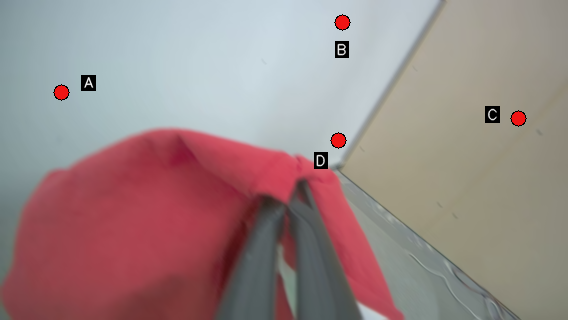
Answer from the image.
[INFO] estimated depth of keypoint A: 31.6 centimeters
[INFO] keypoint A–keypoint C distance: 142.7 centimeters
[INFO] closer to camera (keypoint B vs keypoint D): keypoint B
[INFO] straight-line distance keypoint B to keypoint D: 57.3 centimeters
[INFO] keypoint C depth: 84.4 centimeters
